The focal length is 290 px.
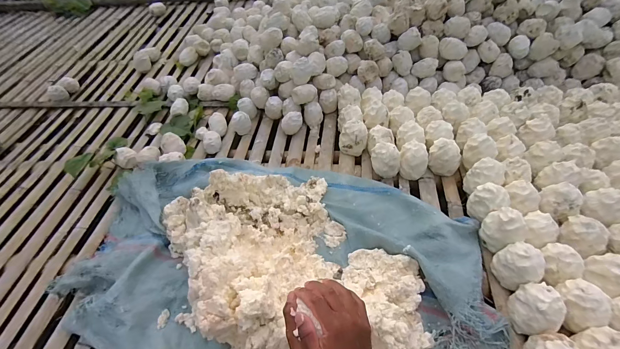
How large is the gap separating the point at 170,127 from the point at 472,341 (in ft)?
3.61

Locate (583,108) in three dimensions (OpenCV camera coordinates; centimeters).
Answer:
(83.4, -20.2, 89.0)

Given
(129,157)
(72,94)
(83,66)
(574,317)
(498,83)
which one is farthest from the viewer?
(83,66)

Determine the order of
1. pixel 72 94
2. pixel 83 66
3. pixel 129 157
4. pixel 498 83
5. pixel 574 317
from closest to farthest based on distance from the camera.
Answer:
pixel 574 317 < pixel 129 157 < pixel 498 83 < pixel 72 94 < pixel 83 66

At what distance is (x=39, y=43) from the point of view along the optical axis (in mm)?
1572

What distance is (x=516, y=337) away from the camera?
0.59 metres

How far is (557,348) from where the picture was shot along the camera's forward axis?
1.696ft

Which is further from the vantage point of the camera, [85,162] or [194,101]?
[194,101]

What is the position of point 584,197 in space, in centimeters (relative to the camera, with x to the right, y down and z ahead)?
(66.8, 5.7, 71.0)

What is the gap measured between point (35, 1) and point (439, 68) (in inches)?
95.55

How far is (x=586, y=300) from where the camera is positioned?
550 mm

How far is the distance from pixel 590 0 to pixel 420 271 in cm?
113.6

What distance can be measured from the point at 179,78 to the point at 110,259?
2.883ft

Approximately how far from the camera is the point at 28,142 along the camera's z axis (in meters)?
1.10

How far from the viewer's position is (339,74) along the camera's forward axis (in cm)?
107.3

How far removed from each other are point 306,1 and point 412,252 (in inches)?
48.69

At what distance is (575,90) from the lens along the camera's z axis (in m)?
0.96

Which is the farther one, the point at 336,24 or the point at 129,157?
the point at 336,24

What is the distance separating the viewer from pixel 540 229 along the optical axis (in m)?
0.67

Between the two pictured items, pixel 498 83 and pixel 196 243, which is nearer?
pixel 196 243

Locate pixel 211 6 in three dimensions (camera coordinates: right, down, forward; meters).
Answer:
(-0.571, -0.976, 1.698)

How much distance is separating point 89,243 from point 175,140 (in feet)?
1.27

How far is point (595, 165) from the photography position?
806 mm
